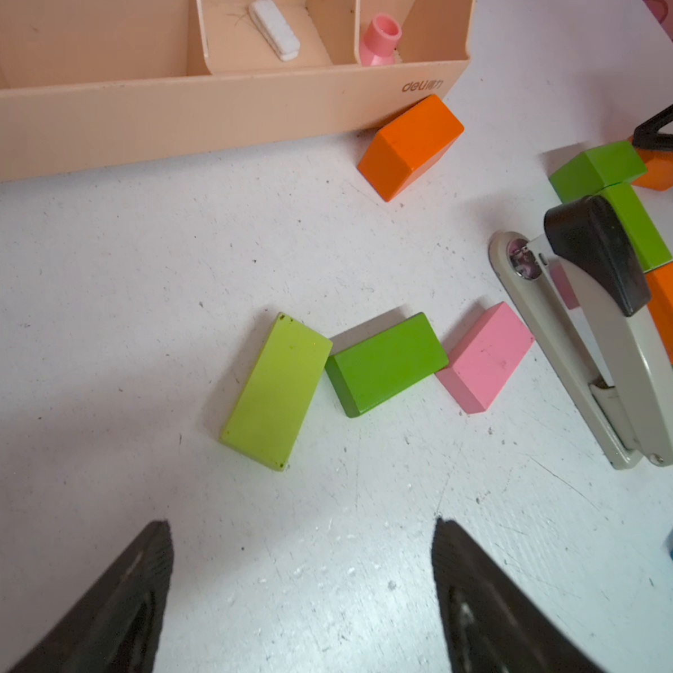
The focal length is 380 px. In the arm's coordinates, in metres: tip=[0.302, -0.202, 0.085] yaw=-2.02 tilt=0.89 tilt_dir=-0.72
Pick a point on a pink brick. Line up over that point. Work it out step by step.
Pink brick: at (486, 356)
Where the gripper would land: (245, 520)
Offset right in the picture ≈ 0.123 m
Offset up in the picture ≈ 0.074 m
Picture right, in the arm's axes = (cos(yaw), sin(yaw)) = (cos(-2.02), sin(-2.02)) = (-0.434, -0.901)
Picture up, in the arm's axes = (-sin(yaw), cos(yaw)) = (0.901, -0.434)
Move = offset right * picture right + offset up * picture up = 0.123 * (-0.434, -0.901) + 0.074 * (0.901, -0.434) = (0.013, -0.143) m
Target = tip + move = (0.302, -0.202) + (0.013, -0.143) = (0.315, -0.345) m
Distance to move = sqrt(0.013^2 + (-0.143)^2) = 0.144 m
Lined up before the move (within 0.02 m)? 0.144 >= 0.02, so no
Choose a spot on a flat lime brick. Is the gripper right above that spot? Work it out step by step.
Flat lime brick: at (276, 392)
Where the gripper would land: (245, 520)
Offset right in the picture ≈ 0.008 m
Offset up in the picture ≈ 0.048 m
Picture right, in the arm's axes = (cos(yaw), sin(yaw)) = (cos(-2.02), sin(-2.02)) = (-0.434, -0.901)
Picture up, in the arm's axes = (-sin(yaw), cos(yaw)) = (0.901, -0.434)
Move = offset right * picture right + offset up * picture up = 0.008 * (-0.434, -0.901) + 0.048 * (0.901, -0.434) = (0.040, -0.028) m
Target = tip + move = (0.302, -0.202) + (0.040, -0.028) = (0.342, -0.230) m
Distance to move = sqrt(0.040^2 + (-0.028)^2) = 0.049 m
Lined up (within 0.02 m)? 0.049 >= 0.02, so no
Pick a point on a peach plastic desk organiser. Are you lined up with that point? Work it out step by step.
Peach plastic desk organiser: at (108, 113)
Where the gripper would land: (245, 520)
Offset right in the picture ≈ -0.072 m
Offset up in the picture ≈ 0.145 m
Picture right, in the arm's axes = (cos(yaw), sin(yaw)) = (cos(-2.02), sin(-2.02)) = (-0.434, -0.901)
Picture up, in the arm's axes = (-sin(yaw), cos(yaw)) = (0.901, -0.434)
Move = offset right * picture right + offset up * picture up = -0.072 * (-0.434, -0.901) + 0.145 * (0.901, -0.434) = (0.162, 0.002) m
Target = tip + move = (0.302, -0.202) + (0.162, 0.002) = (0.464, -0.200) m
Distance to move = sqrt(0.162^2 + 0.002^2) = 0.162 m
Lined up (within 0.02 m)? 0.162 >= 0.02, so no
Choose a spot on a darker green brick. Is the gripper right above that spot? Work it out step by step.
Darker green brick: at (386, 364)
Where the gripper would land: (245, 520)
Offset right in the picture ≈ 0.062 m
Offset up in the picture ≈ 0.064 m
Picture right, in the arm's axes = (cos(yaw), sin(yaw)) = (cos(-2.02), sin(-2.02)) = (-0.434, -0.901)
Picture up, in the arm's axes = (-sin(yaw), cos(yaw)) = (0.901, -0.434)
Move = offset right * picture right + offset up * picture up = 0.062 * (-0.434, -0.901) + 0.064 * (0.901, -0.434) = (0.031, -0.084) m
Target = tip + move = (0.302, -0.202) + (0.031, -0.084) = (0.333, -0.286) m
Distance to move = sqrt(0.031^2 + (-0.084)^2) = 0.090 m
Lined up (within 0.02 m)? 0.090 >= 0.02, so no
